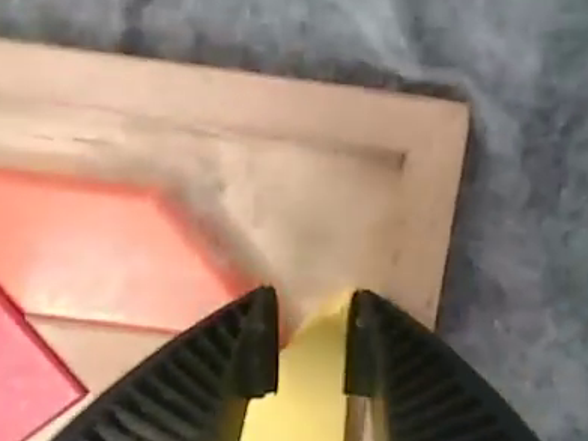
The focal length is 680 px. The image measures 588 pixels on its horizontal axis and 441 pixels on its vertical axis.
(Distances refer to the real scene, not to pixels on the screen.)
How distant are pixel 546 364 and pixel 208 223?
71 mm

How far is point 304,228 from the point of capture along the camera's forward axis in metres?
0.130

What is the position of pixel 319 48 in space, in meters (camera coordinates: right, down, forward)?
(0.005, -0.031, 0.123)

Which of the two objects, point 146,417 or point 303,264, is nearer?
point 146,417

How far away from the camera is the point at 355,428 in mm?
133

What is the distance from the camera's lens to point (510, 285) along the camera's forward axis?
0.429 ft

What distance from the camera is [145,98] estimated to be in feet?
0.398

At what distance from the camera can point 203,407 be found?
0.320ft

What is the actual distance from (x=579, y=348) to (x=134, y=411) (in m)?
0.086

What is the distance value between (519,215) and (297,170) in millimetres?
43

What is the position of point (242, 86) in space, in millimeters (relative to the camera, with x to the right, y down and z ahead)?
(-9, -23, 117)

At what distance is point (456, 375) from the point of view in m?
0.103

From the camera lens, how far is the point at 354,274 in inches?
5.16

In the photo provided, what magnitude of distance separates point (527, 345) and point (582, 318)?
0.012 meters

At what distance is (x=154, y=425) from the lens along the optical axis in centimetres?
9.4

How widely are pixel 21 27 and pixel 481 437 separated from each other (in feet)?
0.345

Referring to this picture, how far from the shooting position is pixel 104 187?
0.420 feet

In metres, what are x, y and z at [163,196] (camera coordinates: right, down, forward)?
(-0.025, -0.005, 0.129)

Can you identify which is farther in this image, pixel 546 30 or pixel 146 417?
pixel 546 30
